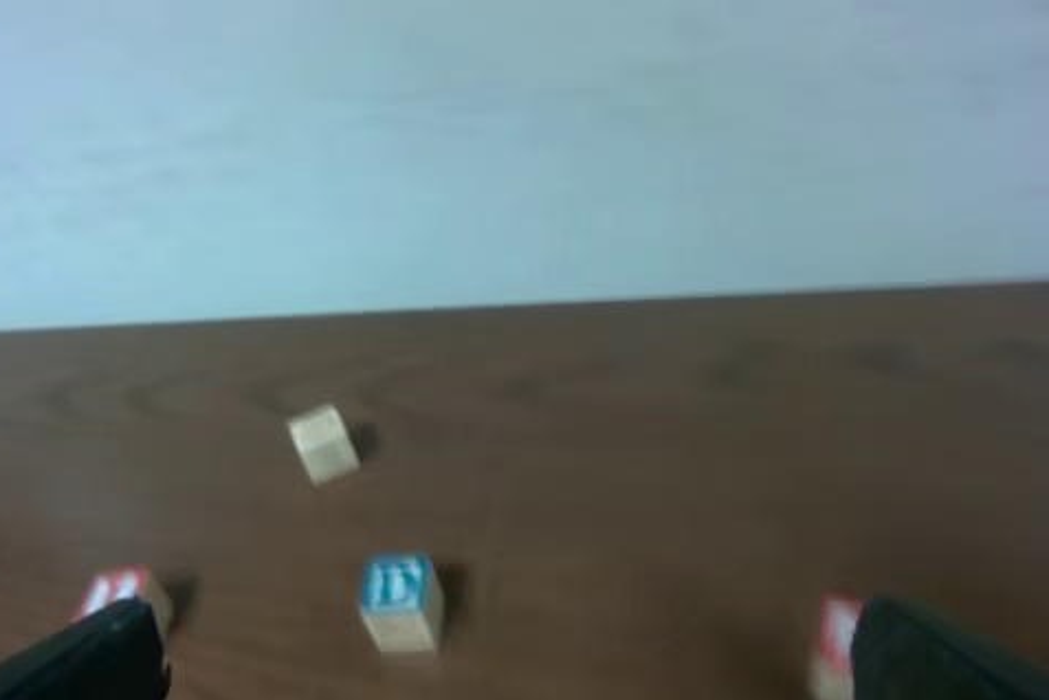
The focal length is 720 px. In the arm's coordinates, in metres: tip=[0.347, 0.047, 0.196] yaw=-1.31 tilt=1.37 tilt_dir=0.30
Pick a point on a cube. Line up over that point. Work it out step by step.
Cube: pixel (315, 430)
Where the gripper would land: below the picture
Error right in the picture ≈ -0.147 m
Error up in the picture ≈ 0.275 m
Picture right, in the arm's axes = (cos(yaw), sin(yaw)) = (cos(-1.31), sin(-1.31)) = (0.258, -0.966)
Picture up, in the arm's axes = (-sin(yaw), cos(yaw)) = (0.966, 0.258)
Move = error right × picture right + error up × picture up = -0.147 × (0.258, -0.966) + 0.275 × (0.966, 0.258) = (0.228, 0.213) m
Target = tip + move = (0.347, 0.047) + (0.228, 0.213) = (0.575, 0.260) m
Distance to move = √(0.228² + 0.213²) = 0.312 m
Lined up before moving (within 0.02 m)? 0.312 ≥ 0.02, so no
